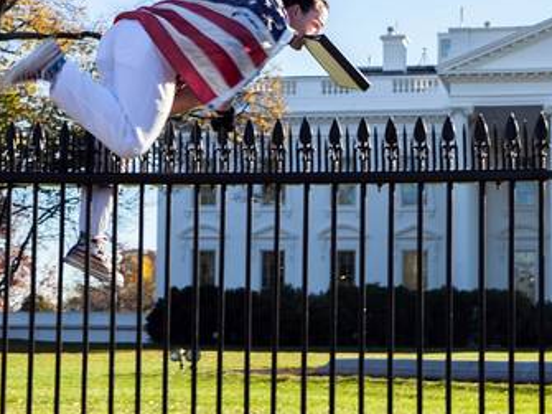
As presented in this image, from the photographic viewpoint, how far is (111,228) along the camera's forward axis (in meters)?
4.75

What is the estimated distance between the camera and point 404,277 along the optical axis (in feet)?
150

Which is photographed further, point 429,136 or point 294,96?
point 294,96

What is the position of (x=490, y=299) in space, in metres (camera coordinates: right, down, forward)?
(6.59, 2.84, 35.68)

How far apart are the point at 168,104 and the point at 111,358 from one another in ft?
3.38

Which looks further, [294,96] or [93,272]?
[294,96]

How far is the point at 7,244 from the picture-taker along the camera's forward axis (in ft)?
16.1

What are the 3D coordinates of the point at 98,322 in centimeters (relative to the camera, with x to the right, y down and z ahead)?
(-629, 407, 4096)

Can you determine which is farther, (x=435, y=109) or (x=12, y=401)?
(x=435, y=109)

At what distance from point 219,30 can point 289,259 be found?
44.7m

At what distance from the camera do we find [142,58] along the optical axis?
4308 millimetres

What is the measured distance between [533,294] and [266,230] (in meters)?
11.0

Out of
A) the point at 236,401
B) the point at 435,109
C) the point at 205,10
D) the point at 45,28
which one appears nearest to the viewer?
the point at 205,10

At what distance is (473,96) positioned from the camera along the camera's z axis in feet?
143

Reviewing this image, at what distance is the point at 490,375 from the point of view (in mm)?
15870

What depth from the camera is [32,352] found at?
469cm

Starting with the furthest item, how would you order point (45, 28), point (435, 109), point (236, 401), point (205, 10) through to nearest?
point (435, 109) → point (45, 28) → point (236, 401) → point (205, 10)

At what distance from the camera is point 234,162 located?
473 cm

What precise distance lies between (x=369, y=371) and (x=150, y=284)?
45808 millimetres

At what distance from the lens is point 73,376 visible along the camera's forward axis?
16.0 m

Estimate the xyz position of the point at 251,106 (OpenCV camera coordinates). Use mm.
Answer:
(-537, -2182, 25232)

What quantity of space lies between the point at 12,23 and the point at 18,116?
2.97 meters

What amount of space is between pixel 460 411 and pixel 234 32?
7.77m
